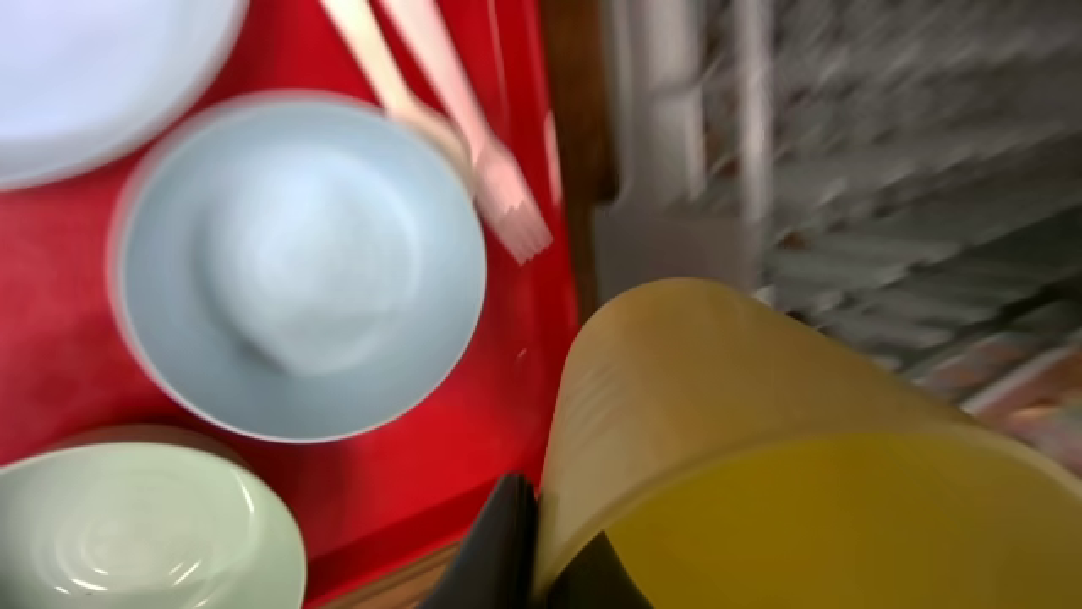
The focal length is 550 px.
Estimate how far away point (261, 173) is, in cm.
20.4
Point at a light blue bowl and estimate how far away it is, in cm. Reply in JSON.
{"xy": [298, 340], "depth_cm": 22.8}
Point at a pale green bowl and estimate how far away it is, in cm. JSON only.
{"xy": [144, 526], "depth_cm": 21.2}
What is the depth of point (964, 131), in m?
0.414
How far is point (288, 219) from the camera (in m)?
0.214
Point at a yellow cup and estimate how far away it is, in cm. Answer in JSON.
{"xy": [820, 501], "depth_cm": 11.4}
